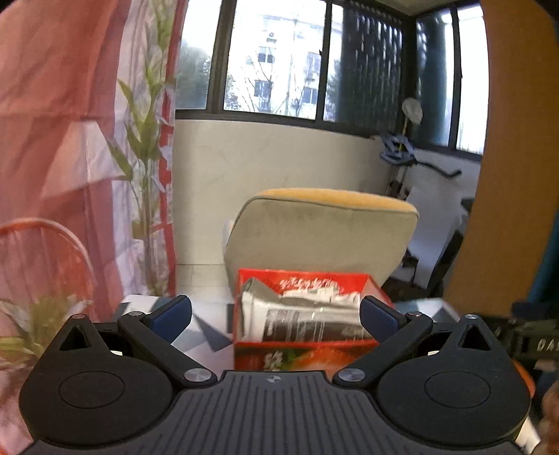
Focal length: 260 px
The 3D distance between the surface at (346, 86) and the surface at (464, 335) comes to 208.0 cm.
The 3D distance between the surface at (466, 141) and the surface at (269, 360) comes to 177.3 cm.
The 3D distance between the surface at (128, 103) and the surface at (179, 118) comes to 114.0 cm.
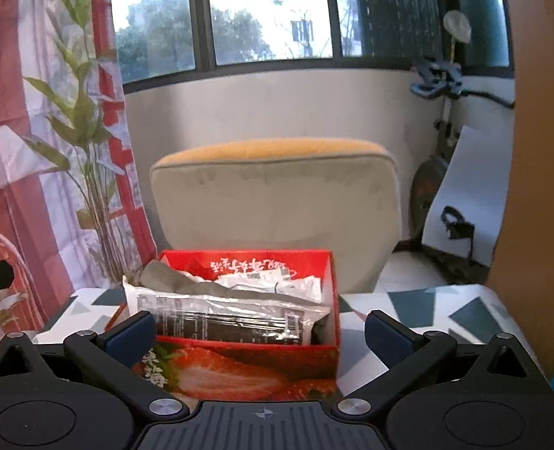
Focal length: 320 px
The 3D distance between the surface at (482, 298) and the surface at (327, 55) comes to 154.1 cm.
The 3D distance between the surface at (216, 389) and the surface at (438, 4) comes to 223.1 cm.
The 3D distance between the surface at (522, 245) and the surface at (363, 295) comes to 34.9 cm.
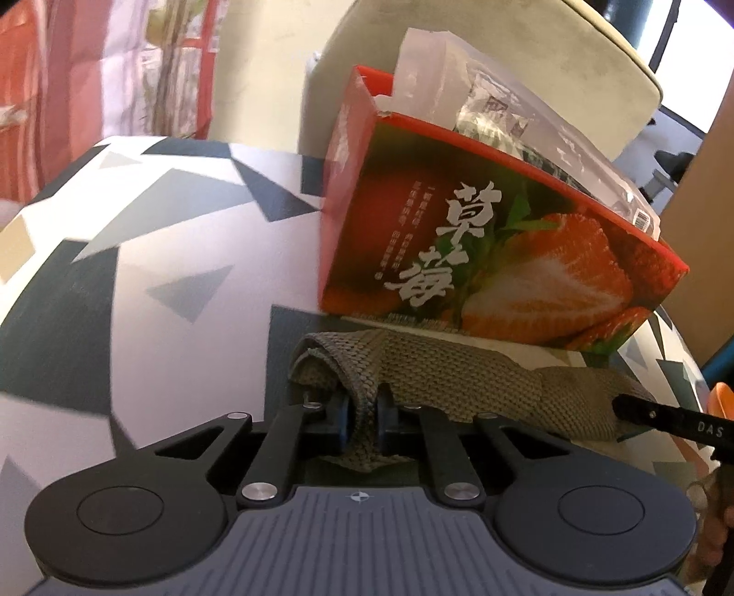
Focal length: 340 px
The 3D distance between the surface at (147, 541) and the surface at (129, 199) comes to 29.8 cm.
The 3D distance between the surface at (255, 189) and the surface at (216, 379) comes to 20.6 cm.
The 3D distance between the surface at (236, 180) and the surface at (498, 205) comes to 25.3 cm.
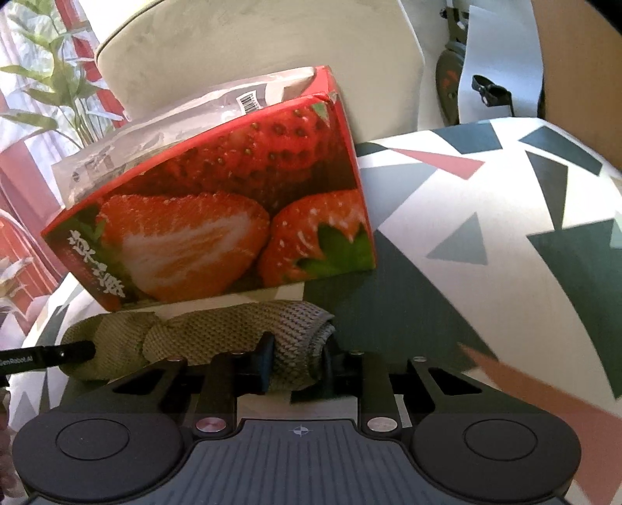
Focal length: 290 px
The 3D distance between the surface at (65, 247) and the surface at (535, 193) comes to 45.8 cm.
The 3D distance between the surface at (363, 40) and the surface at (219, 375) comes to 39.1 cm.
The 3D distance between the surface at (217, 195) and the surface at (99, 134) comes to 70.2 cm.
